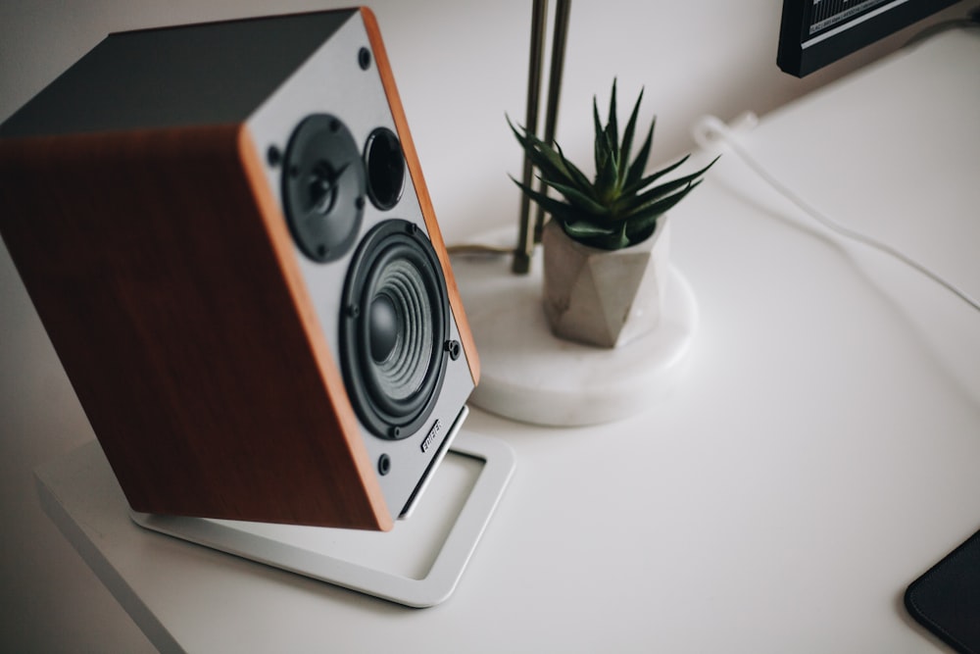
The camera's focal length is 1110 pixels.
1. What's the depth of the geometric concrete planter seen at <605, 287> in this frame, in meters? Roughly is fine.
0.73 m
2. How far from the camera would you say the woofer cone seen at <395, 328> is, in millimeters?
609 mm
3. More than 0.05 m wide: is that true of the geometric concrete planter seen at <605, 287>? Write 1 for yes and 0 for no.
1
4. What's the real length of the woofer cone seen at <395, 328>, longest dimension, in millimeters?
119 mm
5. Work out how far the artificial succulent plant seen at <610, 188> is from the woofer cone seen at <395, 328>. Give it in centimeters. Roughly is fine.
19 cm
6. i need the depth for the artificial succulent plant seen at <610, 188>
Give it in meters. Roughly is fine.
0.72 m
